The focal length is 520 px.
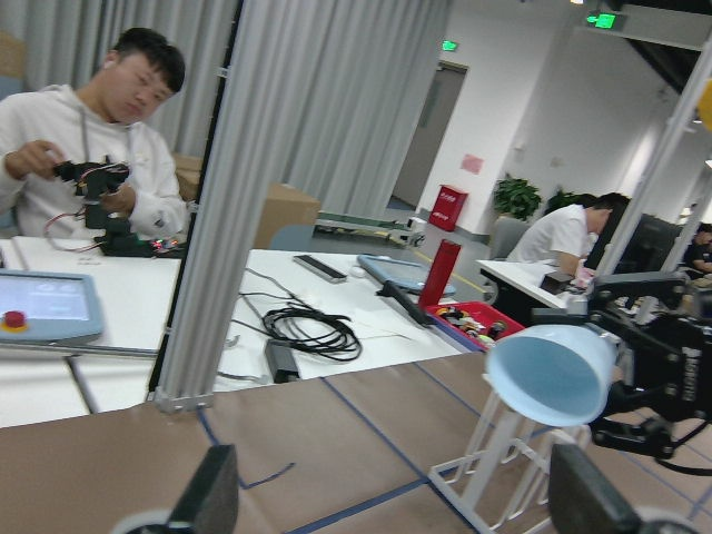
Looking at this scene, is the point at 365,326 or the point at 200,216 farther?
the point at 365,326

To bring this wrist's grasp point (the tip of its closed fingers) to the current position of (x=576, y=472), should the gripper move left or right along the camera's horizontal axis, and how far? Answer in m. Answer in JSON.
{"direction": "right", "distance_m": 0.042}

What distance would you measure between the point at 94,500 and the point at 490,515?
0.473 meters

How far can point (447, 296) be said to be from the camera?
1619 mm

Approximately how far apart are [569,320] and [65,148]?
143.1 cm

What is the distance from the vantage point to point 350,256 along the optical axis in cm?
175.9

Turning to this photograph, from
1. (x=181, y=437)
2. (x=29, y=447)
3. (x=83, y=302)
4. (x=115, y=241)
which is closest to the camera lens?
(x=29, y=447)

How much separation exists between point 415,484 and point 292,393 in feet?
0.730

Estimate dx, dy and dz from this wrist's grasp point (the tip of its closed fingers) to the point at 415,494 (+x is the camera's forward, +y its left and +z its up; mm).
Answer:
(507, -61, -234)

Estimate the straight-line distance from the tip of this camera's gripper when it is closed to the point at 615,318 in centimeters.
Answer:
29.7

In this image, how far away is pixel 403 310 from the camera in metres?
1.464

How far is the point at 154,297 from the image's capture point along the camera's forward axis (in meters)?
1.058

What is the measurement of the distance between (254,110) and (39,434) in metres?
0.412

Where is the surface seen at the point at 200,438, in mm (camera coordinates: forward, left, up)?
(623, 191, -205)

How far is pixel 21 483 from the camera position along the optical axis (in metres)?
0.491

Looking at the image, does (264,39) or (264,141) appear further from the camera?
(264,141)

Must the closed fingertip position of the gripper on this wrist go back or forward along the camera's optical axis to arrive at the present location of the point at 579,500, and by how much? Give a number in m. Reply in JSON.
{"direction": "back", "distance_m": 0.033}

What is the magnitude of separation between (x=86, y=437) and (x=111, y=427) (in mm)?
30

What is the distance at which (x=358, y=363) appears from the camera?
109.6 cm

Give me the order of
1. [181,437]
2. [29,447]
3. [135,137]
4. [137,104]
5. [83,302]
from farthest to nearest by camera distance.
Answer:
1. [135,137]
2. [137,104]
3. [83,302]
4. [181,437]
5. [29,447]

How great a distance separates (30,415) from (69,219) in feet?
2.219

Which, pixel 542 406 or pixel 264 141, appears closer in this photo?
pixel 542 406

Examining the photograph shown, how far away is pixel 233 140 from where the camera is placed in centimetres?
52.7

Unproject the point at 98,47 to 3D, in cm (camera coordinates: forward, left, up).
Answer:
(301.5, 152.5, 130.0)

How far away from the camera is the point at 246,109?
0.519m

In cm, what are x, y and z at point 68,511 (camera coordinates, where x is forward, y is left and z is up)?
(48.1, 27.2, -22.7)

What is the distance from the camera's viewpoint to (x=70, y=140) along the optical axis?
4.630 feet
